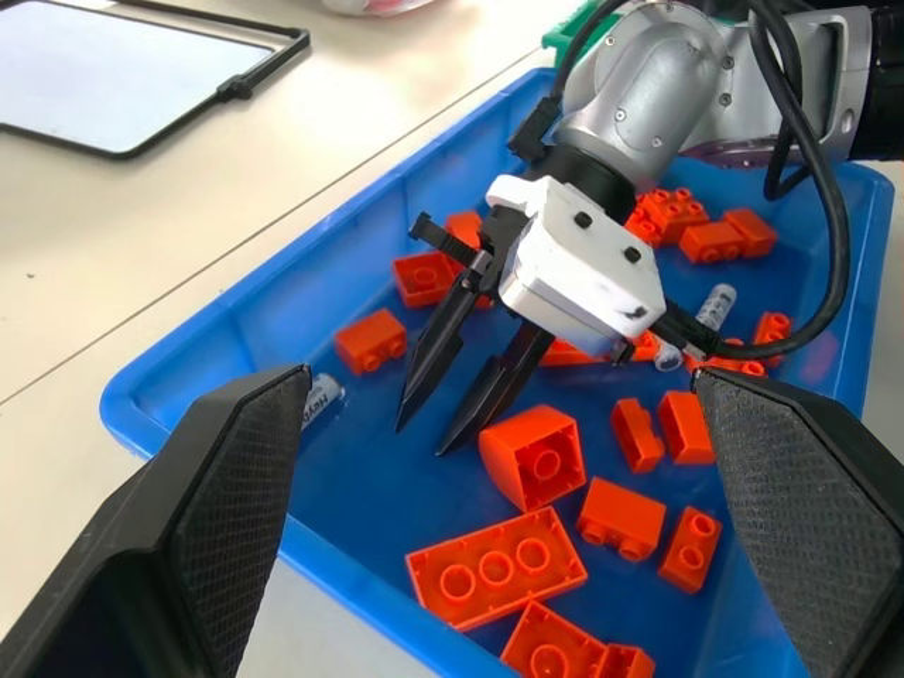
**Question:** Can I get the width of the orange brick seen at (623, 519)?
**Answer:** 2.9 centimetres

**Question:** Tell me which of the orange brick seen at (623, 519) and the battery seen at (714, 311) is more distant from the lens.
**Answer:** the battery

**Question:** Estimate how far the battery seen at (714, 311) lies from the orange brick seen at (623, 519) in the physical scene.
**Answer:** 13.3 centimetres

